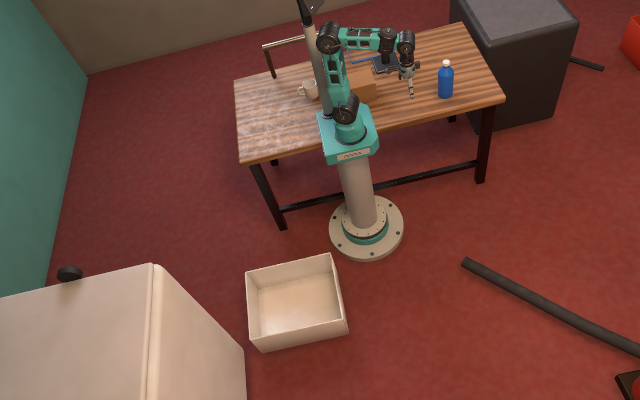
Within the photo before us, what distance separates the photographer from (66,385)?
5.391 feet

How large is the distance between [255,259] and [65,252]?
145.4 cm

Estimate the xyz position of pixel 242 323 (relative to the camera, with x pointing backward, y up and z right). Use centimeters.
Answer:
(-288.4, -74.3, -46.6)

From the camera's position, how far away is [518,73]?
2.937 meters

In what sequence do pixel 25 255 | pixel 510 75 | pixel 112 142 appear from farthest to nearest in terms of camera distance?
pixel 112 142 → pixel 25 255 → pixel 510 75

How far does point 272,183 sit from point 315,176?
31.7 cm

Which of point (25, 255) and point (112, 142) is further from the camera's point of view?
point (112, 142)

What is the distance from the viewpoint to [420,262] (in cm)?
289.6

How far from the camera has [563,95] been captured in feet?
11.260

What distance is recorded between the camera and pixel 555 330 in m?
2.529

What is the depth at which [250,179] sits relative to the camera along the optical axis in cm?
352.8

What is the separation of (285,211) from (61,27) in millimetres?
2902

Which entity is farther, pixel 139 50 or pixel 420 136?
pixel 139 50

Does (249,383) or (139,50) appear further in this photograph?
(139,50)

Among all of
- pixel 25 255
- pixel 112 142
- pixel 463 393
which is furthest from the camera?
pixel 112 142

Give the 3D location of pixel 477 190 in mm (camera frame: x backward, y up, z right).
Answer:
(-3111, 62, 1022)

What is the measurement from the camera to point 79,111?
4347 mm

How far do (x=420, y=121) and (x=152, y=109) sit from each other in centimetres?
263.4

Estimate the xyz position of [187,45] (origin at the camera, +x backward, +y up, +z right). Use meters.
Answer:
(-4.611, 1.486, -1.275)

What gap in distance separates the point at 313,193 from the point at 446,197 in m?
0.898

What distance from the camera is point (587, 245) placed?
9.063 ft

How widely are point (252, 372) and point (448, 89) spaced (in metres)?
1.882

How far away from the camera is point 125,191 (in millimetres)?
3695
